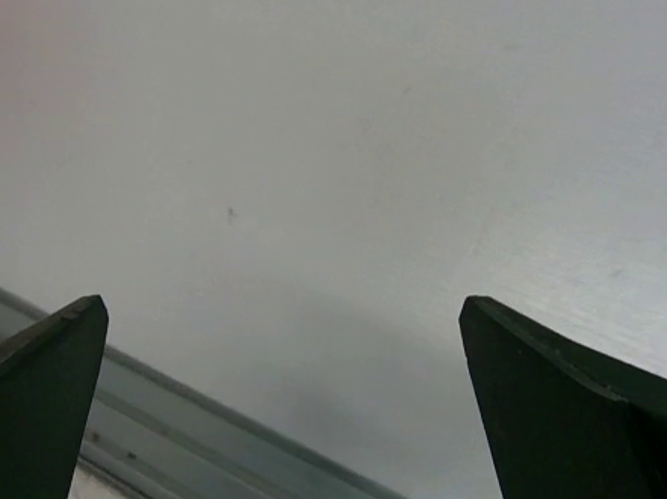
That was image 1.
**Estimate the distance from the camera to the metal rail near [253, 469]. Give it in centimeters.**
37cm

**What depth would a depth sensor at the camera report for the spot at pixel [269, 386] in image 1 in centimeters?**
37cm

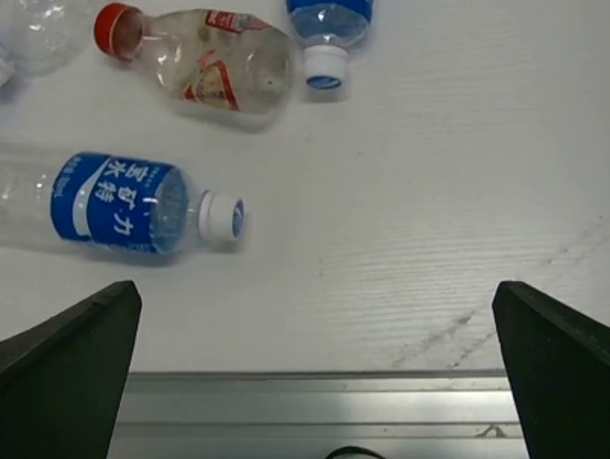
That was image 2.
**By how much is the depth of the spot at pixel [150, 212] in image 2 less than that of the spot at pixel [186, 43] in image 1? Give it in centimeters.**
6cm

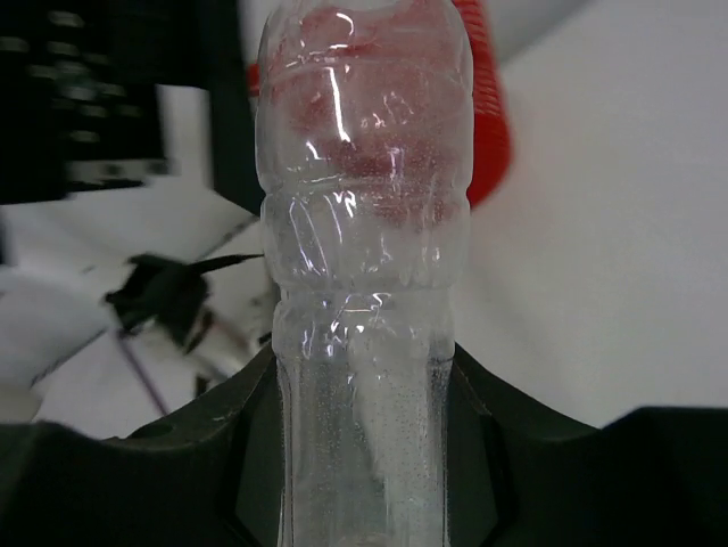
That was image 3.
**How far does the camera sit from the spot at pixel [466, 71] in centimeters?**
13cm

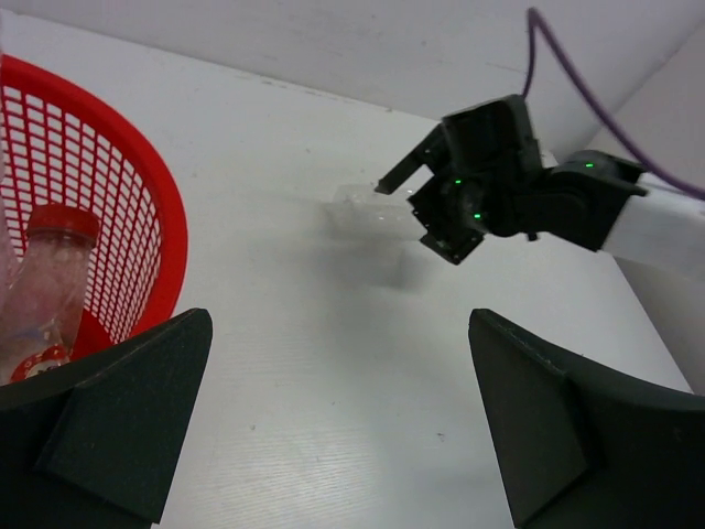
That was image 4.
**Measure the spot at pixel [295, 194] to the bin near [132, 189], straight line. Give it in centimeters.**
32cm

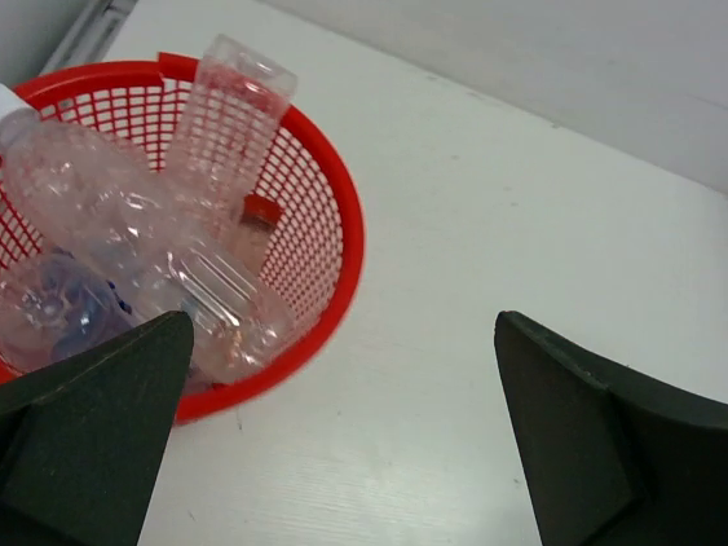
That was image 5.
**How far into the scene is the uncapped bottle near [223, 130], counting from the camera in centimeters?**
39cm

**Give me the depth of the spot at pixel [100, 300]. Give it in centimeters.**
28cm

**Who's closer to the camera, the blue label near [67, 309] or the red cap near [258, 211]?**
the blue label

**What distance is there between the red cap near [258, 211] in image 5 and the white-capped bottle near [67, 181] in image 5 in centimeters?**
15cm

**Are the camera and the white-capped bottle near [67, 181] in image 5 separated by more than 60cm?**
no

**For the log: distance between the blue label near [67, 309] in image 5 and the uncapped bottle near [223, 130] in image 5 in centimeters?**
18cm

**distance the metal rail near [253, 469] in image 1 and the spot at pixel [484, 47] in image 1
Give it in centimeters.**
30cm

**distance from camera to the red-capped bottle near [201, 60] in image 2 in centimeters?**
41cm

